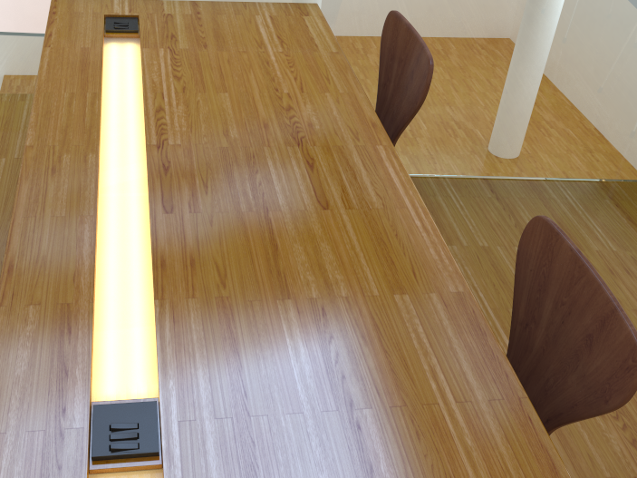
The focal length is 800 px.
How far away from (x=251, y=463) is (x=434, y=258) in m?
0.56

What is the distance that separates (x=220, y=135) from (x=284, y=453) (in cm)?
85

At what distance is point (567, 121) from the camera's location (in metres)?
2.79

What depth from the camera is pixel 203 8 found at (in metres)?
2.29

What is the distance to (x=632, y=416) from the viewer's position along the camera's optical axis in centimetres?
199

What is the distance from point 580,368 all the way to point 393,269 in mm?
335

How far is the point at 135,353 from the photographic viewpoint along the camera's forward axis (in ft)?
3.84

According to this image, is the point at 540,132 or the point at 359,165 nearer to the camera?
the point at 359,165

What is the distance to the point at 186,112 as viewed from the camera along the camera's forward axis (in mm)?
1764

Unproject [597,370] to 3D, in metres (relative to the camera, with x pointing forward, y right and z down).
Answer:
(1.22, 0.42, 0.20)

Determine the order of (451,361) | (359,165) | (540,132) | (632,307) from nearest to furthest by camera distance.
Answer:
(451,361) < (359,165) < (632,307) < (540,132)

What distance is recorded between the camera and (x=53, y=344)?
3.73 ft

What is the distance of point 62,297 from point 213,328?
0.79 ft

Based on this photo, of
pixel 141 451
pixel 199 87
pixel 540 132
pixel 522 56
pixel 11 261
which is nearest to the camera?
pixel 141 451

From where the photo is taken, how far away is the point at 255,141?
1691 mm

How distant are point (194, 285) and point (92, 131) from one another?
549 mm

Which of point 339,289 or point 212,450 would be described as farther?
point 339,289

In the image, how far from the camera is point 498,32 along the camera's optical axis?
2.58 m

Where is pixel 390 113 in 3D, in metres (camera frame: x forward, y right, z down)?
(2.14, 0.19, -0.33)

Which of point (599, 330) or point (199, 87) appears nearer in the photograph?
point (599, 330)

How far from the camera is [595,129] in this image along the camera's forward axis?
2.82 m

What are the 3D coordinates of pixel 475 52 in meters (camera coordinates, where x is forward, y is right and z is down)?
(2.60, 0.49, -0.59)

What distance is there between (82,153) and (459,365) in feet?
2.81
